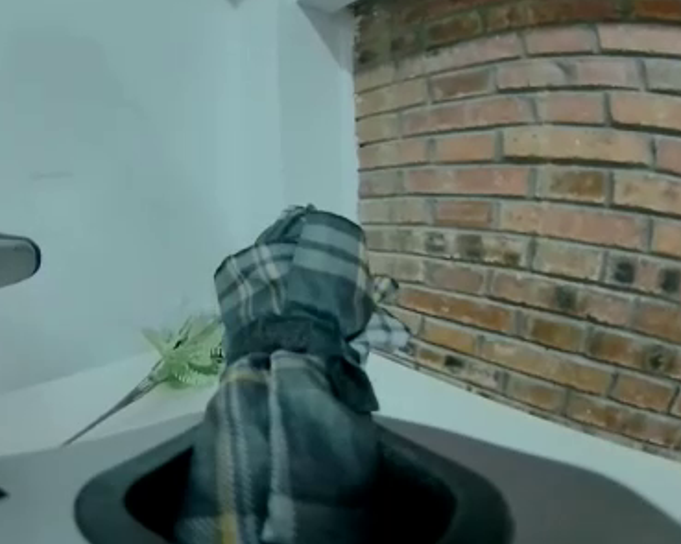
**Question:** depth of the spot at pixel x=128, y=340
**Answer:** 430 millimeters

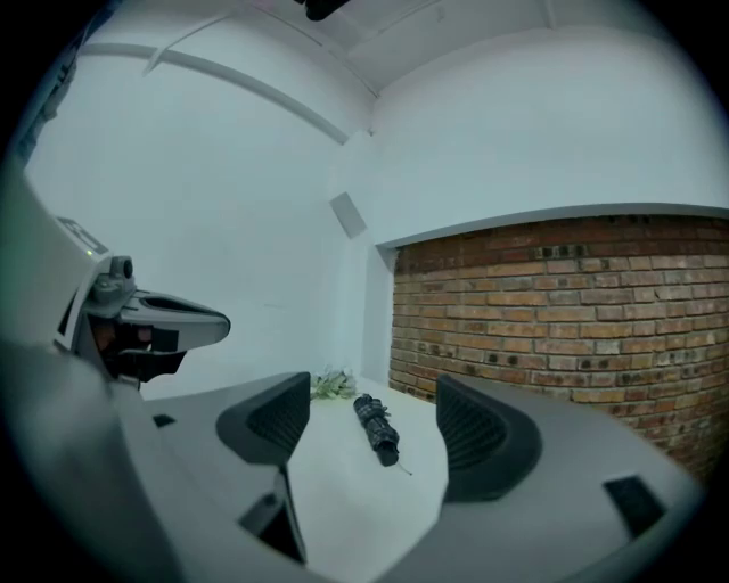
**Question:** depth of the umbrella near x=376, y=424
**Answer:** 341 millimeters

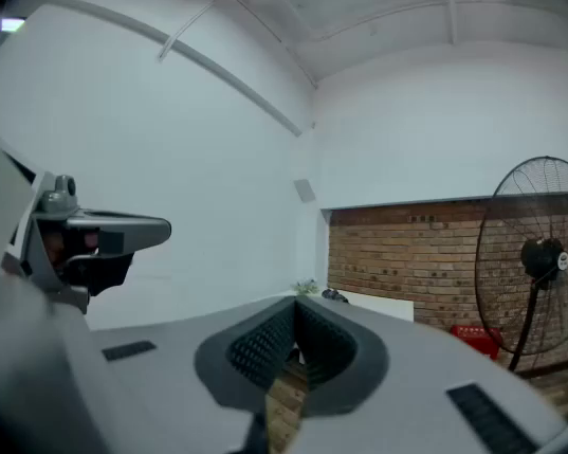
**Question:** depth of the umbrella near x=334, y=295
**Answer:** 895 millimeters

